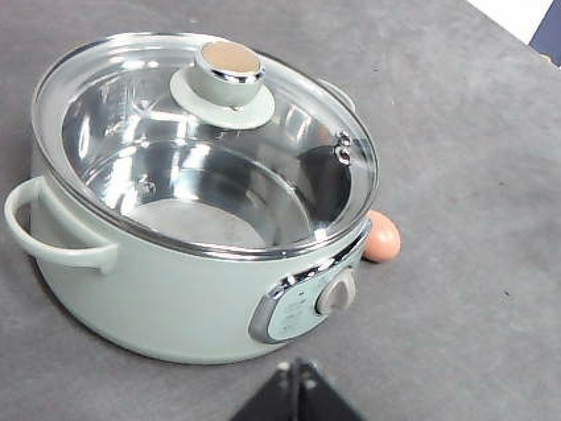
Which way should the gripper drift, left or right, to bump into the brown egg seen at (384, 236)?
Right.

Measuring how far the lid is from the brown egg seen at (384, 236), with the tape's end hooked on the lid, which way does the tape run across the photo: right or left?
Right.

